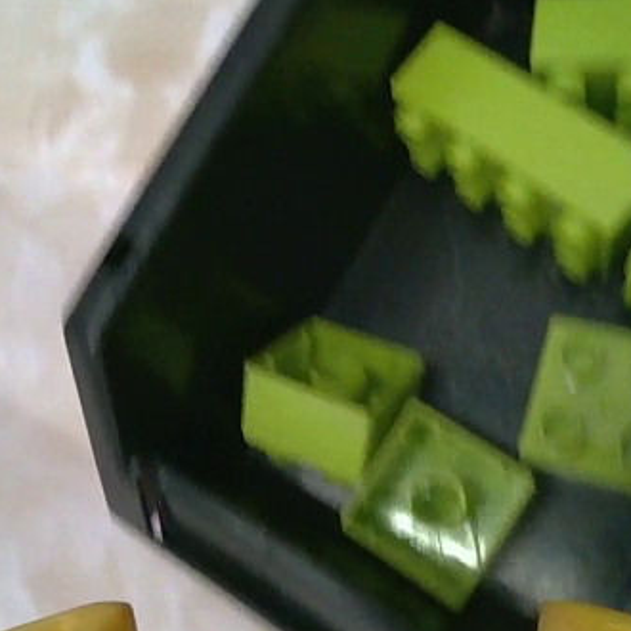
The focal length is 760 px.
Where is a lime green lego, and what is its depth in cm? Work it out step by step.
Pixel: (440, 501)
Edges: (395, 569), (477, 437)
Size in pixels = sqrt((477 - 395)**2 + (569 - 437)**2) = 155 px
Physical size ~ 3.4 cm
Distance from the camera = focal length * physical size / size in pixels = 760 * 3.4 / 155 = 16.7 cm
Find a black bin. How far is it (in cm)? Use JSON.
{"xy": [283, 213], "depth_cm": 16.9}
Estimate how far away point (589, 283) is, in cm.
18.6
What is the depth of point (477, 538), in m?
0.159
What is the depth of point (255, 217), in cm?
16.0
